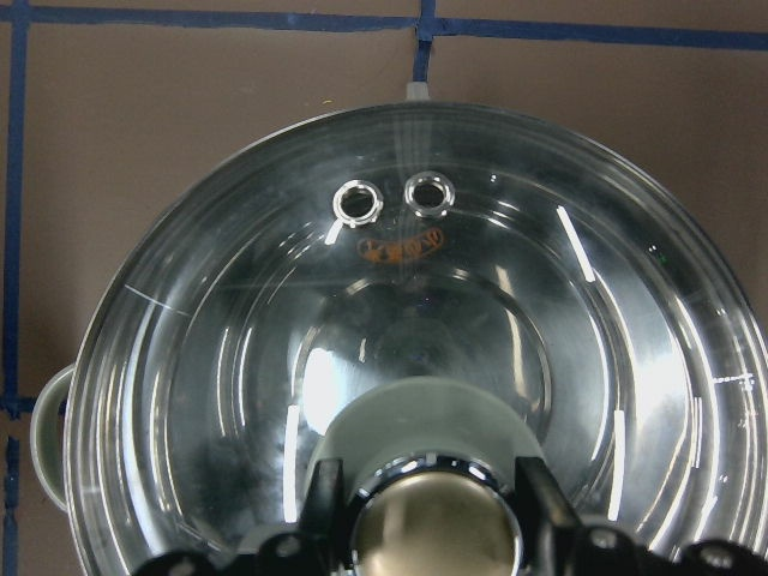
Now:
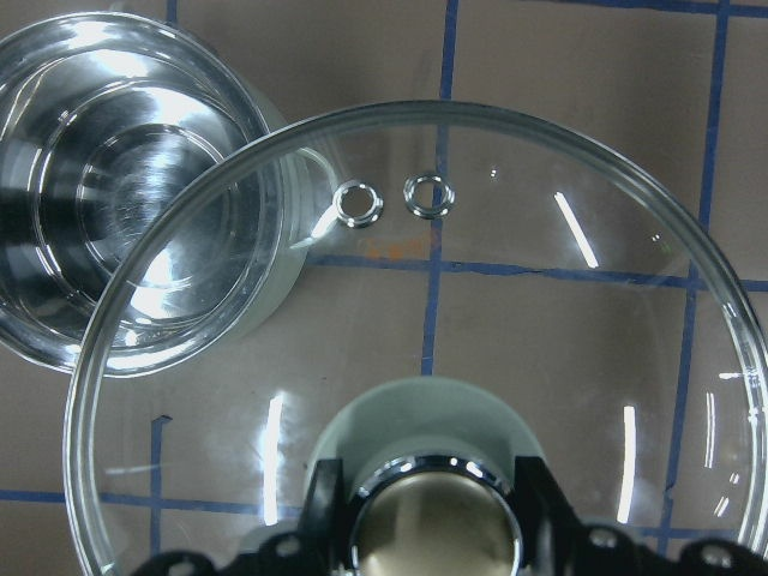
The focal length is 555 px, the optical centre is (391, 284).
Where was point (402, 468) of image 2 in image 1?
moved
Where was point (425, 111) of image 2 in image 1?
moved
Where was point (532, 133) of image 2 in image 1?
moved
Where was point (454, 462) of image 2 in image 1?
moved
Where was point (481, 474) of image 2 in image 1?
moved
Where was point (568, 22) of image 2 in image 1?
out of view
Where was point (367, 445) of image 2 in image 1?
moved
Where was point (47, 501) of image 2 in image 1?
out of view
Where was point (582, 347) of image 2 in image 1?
out of view
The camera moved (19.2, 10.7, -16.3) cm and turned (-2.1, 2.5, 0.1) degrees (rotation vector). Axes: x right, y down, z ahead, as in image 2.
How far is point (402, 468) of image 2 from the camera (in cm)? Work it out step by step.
Same point in image 1: it moved, so can't triangulate
Depth ≈ 13.3 cm
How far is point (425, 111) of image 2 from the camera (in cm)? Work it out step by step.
Same point in image 1: it moved, so can't triangulate
Depth ≈ 18.0 cm
